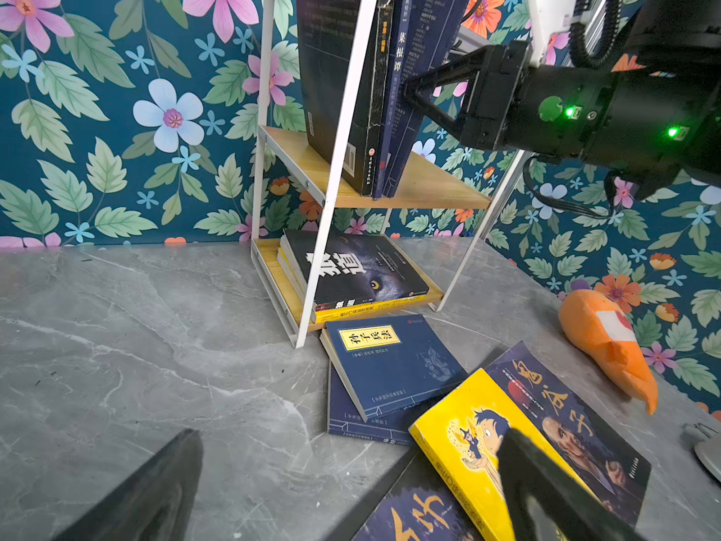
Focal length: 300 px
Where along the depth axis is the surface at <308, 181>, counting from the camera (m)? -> 0.31 meters
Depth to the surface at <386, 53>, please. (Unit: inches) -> 9 inches
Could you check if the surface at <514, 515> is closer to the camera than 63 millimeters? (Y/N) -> N
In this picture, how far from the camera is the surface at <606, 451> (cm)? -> 41 centimeters
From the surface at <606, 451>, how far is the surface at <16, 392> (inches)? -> 26 inches
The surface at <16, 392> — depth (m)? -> 0.27 meters
